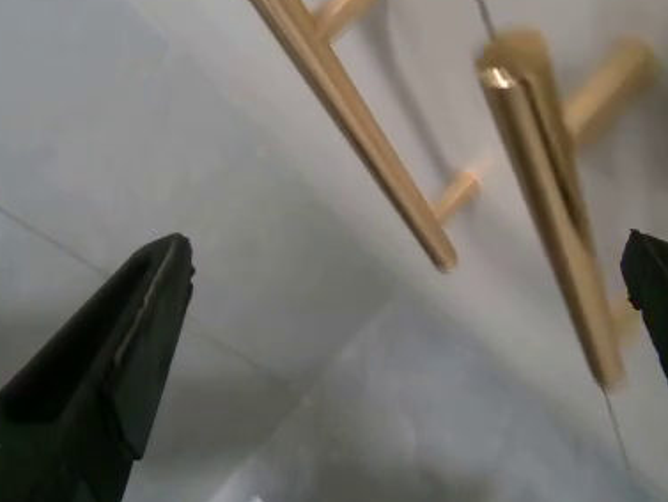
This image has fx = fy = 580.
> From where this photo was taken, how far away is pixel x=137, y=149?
~60.0 cm
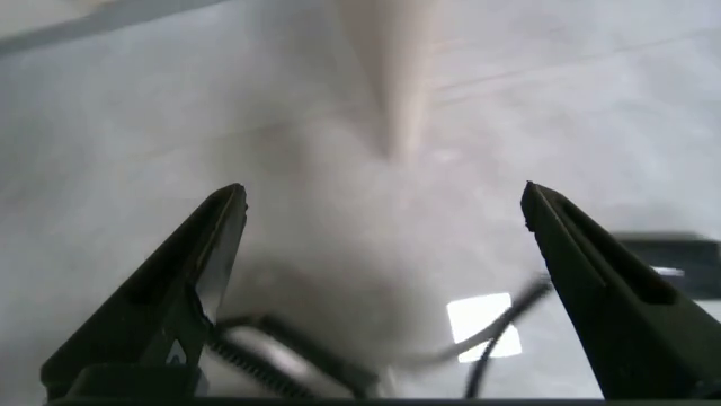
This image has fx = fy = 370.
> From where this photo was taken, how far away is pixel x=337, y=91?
~64.4 cm
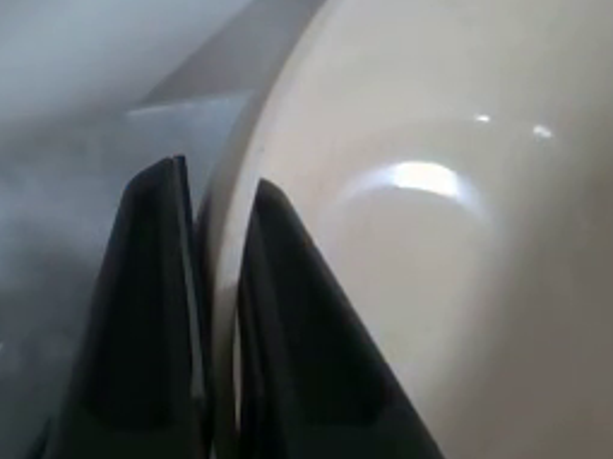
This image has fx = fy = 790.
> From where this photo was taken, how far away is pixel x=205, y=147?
~83.3 cm
